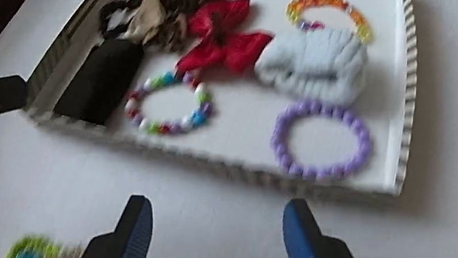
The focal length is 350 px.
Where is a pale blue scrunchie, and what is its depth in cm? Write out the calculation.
Location: (311, 65)
Edges: (305, 99), (316, 29)
Apparent size = √((316 - 305)² + (99 - 29)²) = 71 px
Real size ≈ 5.3 cm
Distance from the camera = focal length × real size / apparent size = 350 × 5.3 / 71 = 26.1 cm
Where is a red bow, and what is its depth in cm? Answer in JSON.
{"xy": [237, 52], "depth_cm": 27.3}
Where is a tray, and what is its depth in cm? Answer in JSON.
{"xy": [231, 146], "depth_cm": 26.1}
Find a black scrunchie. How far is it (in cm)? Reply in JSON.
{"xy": [122, 5], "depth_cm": 37.6}
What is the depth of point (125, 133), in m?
0.289
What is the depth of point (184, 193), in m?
0.250
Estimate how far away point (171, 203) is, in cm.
24.8
